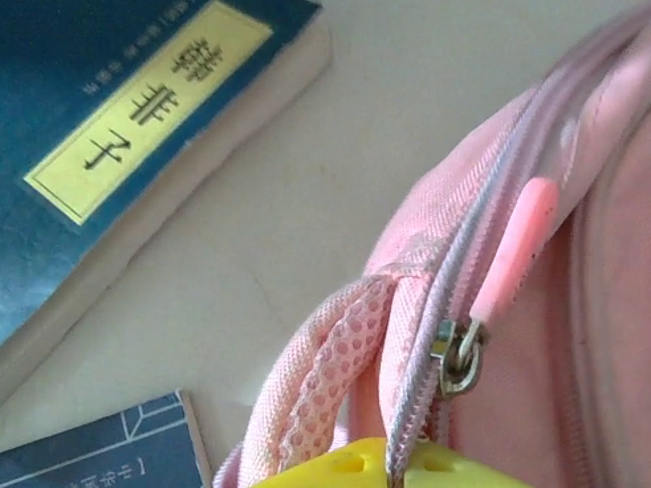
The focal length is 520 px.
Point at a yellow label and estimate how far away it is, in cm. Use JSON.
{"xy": [108, 146], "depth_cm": 16.9}
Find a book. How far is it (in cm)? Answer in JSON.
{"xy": [119, 76], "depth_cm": 17.8}
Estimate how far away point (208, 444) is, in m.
0.163
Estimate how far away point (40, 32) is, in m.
0.184
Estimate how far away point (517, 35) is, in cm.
21.0
